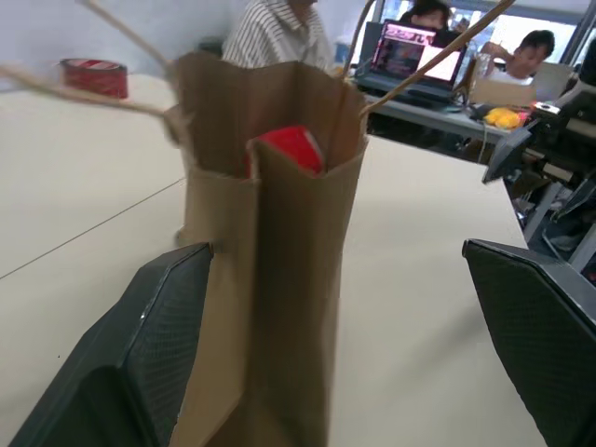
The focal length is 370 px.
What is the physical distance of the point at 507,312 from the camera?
8.1cm

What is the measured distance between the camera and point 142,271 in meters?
0.076

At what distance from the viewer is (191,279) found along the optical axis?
8.2 cm

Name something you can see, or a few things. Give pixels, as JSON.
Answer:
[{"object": "laptop", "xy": [418, 58]}]

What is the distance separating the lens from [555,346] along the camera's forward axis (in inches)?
2.59

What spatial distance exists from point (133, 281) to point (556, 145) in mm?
339

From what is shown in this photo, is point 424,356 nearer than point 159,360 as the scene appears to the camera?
No

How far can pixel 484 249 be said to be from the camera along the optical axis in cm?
9.2

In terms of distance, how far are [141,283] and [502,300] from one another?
0.078 meters

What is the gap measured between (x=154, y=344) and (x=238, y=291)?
5.2cm

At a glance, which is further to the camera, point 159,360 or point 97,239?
point 97,239

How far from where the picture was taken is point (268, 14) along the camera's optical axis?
2.898 ft

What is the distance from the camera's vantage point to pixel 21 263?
0.984 ft

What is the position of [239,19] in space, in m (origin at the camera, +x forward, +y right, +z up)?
(0.876, -0.139, 0.497)

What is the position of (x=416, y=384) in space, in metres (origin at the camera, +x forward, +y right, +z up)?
(0.257, 0.084, -0.112)

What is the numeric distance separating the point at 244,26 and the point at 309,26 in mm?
176

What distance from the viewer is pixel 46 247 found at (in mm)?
321

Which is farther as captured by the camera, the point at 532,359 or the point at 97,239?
the point at 97,239
